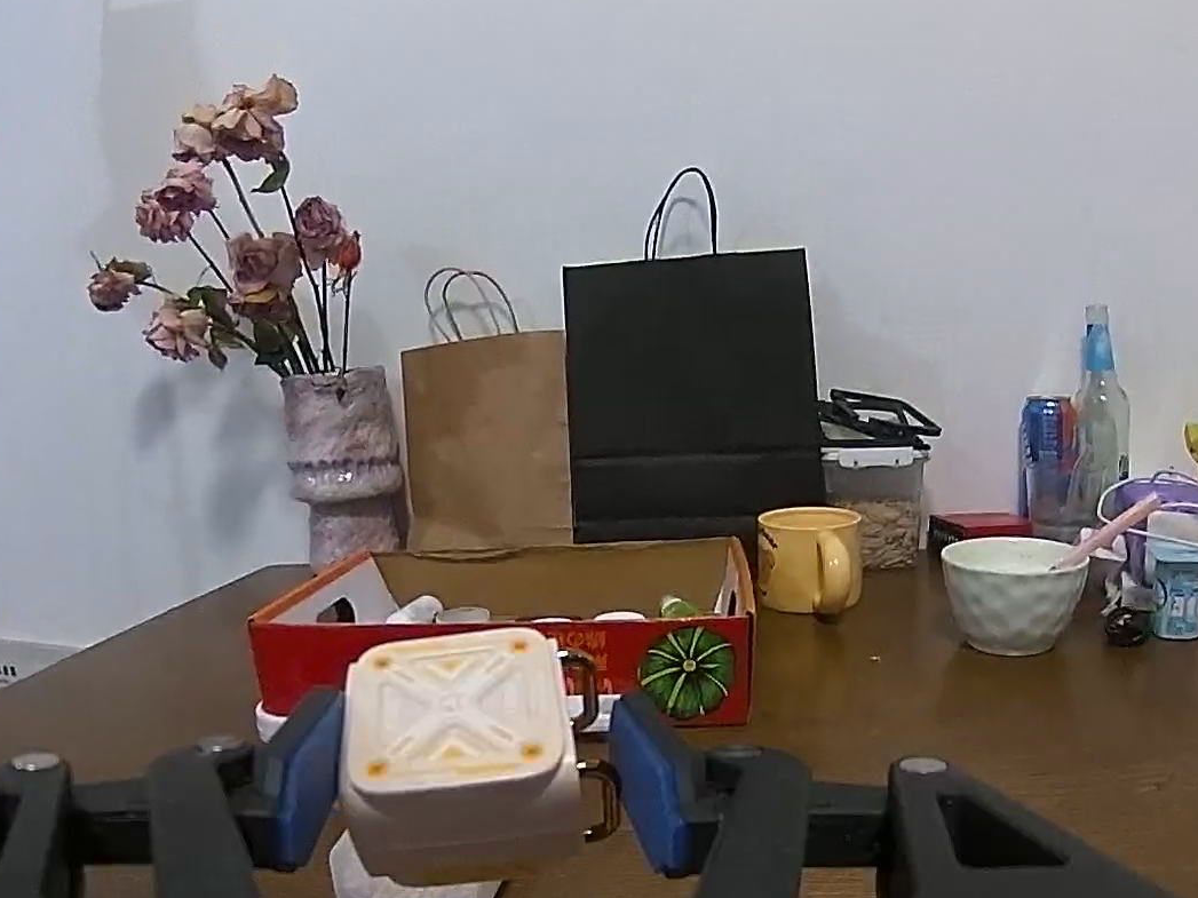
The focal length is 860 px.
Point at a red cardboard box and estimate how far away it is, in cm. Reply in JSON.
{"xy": [309, 635], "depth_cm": 54.9}
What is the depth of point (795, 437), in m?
0.796
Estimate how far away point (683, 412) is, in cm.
83.4
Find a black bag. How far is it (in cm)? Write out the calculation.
Position in the image: (691, 357)
Edge pixels: (566, 369), (814, 355)
Span in the image = √((814 − 566)² + (369 − 355)²) = 248 px
Actual span ≈ 25.4 cm
Depth = focal length × actual span ÷ span in the image = 860 × 25.4 ÷ 248 = 88.1 cm
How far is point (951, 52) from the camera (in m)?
0.758
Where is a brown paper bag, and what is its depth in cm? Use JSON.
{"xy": [481, 403], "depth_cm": 95.5}
